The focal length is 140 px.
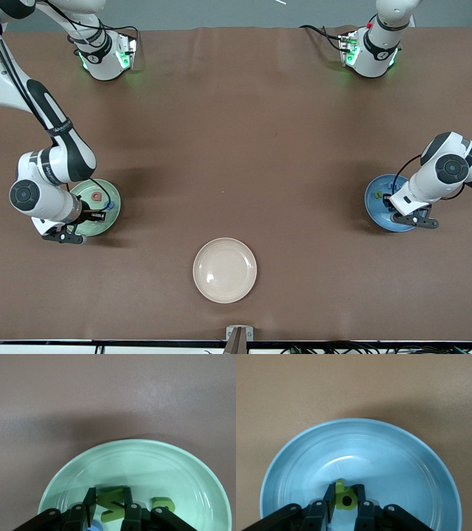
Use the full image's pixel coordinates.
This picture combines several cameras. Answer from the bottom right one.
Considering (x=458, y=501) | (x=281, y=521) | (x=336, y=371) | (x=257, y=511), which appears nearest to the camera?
(x=281, y=521)

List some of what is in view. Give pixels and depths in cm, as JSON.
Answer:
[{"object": "blue plate", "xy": [390, 461], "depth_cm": 15.1}]

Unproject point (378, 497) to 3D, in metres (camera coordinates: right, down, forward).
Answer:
(0.026, 0.060, 0.159)

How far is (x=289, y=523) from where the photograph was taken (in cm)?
10.3

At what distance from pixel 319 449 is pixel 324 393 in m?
0.060

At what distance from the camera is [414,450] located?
0.442ft

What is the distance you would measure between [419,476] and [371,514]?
0.239 ft

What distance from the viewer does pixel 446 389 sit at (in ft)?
0.461

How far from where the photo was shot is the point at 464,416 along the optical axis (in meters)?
0.143

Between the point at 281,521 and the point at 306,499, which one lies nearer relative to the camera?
the point at 281,521

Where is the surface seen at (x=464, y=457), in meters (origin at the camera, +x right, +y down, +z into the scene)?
(0.115, 0.014, 0.148)

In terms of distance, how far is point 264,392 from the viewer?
0.521 ft

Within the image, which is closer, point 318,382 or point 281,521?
point 281,521

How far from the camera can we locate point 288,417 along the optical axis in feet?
0.526

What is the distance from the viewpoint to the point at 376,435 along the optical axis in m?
0.141

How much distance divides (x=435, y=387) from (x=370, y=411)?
0.068m

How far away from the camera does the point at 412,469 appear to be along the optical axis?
5.81 inches

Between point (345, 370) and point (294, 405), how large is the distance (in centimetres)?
6.7
